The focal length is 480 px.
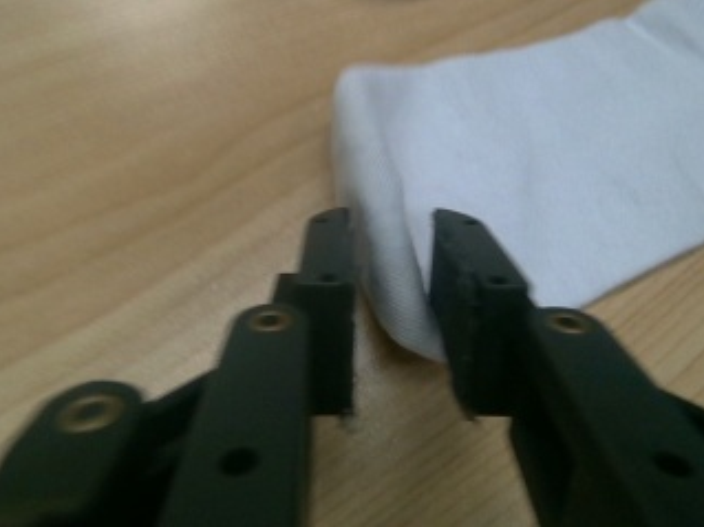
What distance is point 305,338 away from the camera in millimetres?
70

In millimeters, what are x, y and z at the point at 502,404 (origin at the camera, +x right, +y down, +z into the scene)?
(26, 24, 81)

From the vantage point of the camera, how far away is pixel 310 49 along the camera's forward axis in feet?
0.495

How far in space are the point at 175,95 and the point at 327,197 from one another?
0.055m

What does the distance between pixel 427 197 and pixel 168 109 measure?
0.254 ft

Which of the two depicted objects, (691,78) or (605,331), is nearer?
(605,331)

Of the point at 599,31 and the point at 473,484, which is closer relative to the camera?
the point at 473,484

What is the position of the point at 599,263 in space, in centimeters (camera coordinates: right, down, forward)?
(6.6, 0.0, 12.6)

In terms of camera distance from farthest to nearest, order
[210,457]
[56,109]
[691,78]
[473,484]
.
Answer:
[691,78] → [56,109] → [473,484] → [210,457]

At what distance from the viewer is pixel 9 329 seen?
10.6 centimetres

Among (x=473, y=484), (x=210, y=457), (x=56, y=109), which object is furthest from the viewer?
(x=56, y=109)

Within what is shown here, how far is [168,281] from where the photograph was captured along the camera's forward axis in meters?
0.114

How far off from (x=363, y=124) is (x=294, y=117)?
0.032m

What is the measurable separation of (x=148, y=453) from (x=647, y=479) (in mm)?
58

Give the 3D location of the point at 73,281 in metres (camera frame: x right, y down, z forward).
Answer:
(-0.065, 0.004, 0.112)

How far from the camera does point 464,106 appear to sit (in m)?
0.143

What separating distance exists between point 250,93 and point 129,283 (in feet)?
0.215

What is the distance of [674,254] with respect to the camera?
0.130 m

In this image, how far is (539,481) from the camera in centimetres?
6.9

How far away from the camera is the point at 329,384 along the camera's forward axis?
81 mm

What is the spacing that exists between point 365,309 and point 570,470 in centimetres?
5.2

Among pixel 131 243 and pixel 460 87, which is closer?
pixel 131 243

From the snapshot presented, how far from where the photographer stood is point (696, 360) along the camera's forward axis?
117 millimetres
